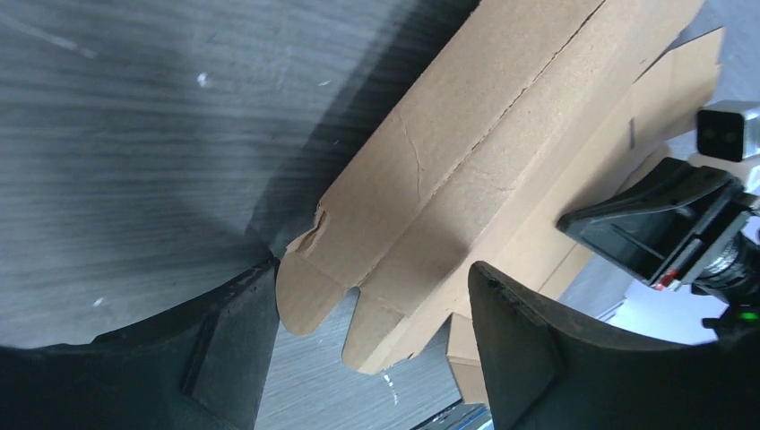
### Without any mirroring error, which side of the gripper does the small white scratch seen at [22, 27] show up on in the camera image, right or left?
left

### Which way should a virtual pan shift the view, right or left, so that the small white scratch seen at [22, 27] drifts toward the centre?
left

